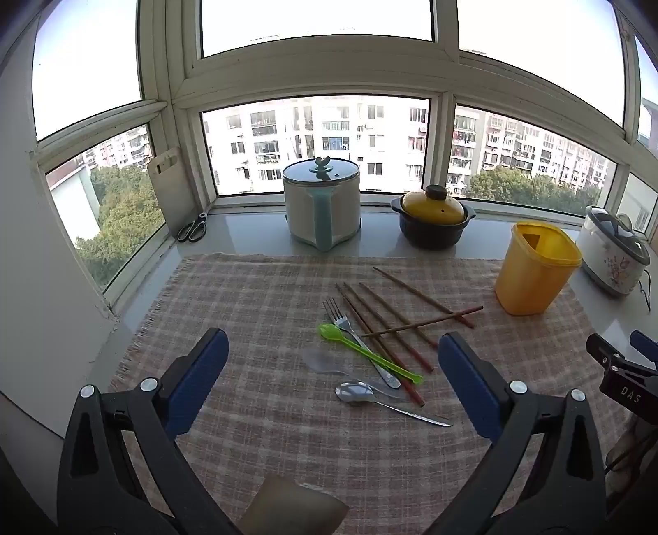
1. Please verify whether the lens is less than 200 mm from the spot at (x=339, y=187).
Nope
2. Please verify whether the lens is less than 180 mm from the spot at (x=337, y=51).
Nope
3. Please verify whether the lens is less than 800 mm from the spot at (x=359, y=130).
Yep
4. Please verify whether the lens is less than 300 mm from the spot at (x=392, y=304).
Nope
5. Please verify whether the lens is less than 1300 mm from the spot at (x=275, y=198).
Yep
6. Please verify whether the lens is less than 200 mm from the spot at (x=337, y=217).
Nope
